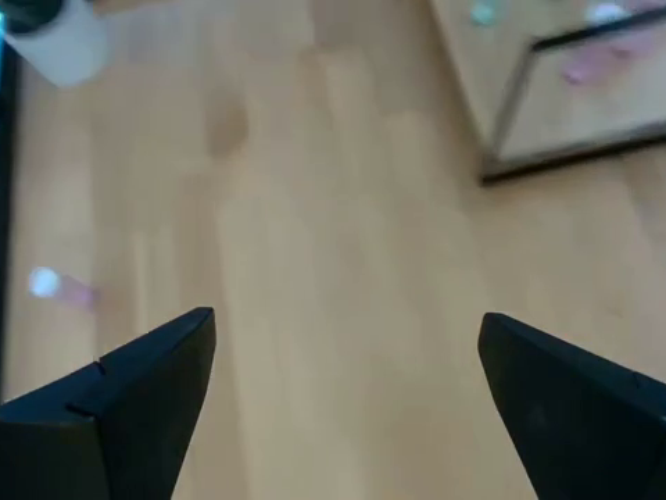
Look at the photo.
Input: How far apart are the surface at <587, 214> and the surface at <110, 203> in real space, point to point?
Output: 18.8 inches
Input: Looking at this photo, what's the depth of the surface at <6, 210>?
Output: Looks like 19.3 inches.
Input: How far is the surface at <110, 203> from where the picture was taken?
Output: Depth: 18.9 inches.
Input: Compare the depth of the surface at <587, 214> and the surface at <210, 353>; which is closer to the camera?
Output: Looks like the surface at <210, 353>.
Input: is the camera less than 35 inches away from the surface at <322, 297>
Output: Yes
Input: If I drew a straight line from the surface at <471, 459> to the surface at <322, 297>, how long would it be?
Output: My estimate is 7.1 inches.
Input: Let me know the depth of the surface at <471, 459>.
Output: About 14.1 inches from the camera.
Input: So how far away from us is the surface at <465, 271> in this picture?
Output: The surface at <465, 271> sits about 16.1 inches away.
